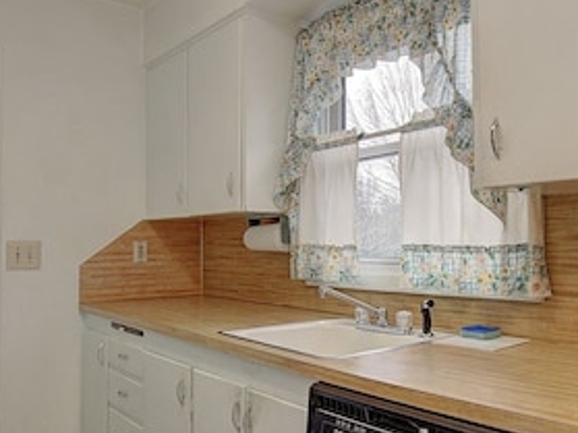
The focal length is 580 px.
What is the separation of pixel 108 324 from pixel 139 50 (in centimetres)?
146

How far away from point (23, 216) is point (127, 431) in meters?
1.15

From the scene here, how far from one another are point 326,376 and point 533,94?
2.63ft

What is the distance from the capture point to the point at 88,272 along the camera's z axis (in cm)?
310

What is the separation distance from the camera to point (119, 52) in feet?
10.7

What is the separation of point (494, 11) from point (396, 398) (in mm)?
928

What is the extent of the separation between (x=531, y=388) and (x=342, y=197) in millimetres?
1343

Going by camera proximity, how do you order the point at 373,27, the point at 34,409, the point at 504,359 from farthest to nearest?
the point at 34,409 → the point at 373,27 → the point at 504,359

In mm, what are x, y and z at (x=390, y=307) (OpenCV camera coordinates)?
(385, 341, 2105)

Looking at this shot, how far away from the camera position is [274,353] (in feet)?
5.05

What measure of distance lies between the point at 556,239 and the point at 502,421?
79cm

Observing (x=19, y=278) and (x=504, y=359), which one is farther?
(x=19, y=278)

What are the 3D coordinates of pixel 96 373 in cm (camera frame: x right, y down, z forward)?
(-84, 72, 280)

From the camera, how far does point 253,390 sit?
5.34 feet

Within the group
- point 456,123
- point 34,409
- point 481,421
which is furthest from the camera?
point 34,409

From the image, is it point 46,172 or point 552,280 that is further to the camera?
point 46,172

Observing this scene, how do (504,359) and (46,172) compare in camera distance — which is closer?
(504,359)

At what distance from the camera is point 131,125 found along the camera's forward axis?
3.27 metres

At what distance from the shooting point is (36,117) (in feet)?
9.97

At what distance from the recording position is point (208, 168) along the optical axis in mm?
2697

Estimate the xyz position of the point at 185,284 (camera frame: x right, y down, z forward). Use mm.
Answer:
(-541, 388, 3368)

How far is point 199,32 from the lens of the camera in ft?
9.01

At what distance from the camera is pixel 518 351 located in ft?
4.65
